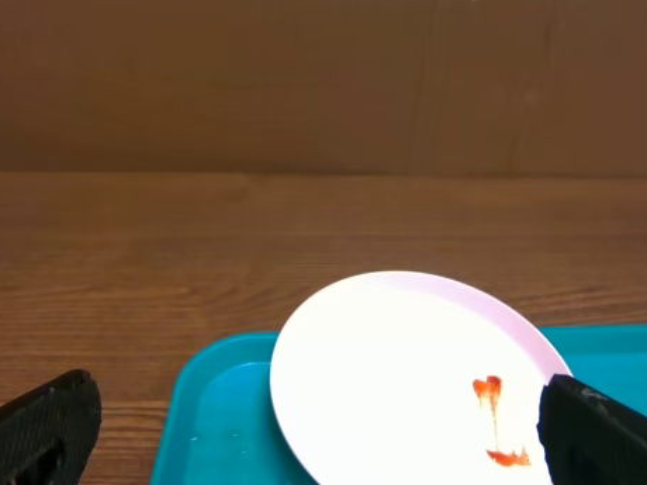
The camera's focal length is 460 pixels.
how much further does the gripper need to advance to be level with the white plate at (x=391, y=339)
189 mm
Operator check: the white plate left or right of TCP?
right
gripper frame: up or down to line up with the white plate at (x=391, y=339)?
down
